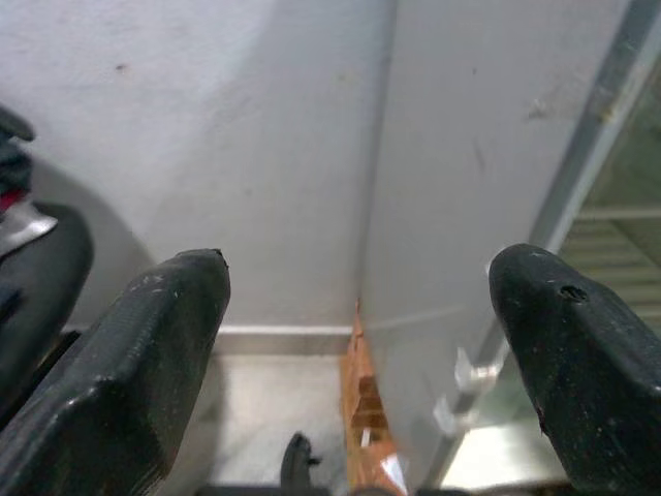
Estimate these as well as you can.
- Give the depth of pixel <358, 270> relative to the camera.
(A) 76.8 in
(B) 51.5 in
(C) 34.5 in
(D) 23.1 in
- (C) 34.5 in
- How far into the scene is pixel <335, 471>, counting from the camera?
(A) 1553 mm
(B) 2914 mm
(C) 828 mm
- (C) 828 mm
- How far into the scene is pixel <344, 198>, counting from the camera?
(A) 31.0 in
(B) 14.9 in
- (A) 31.0 in
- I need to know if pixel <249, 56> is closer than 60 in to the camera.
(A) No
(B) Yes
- (B) Yes
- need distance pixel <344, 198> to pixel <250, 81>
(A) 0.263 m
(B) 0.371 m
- (A) 0.263 m
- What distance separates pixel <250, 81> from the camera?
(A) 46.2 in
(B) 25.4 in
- (B) 25.4 in
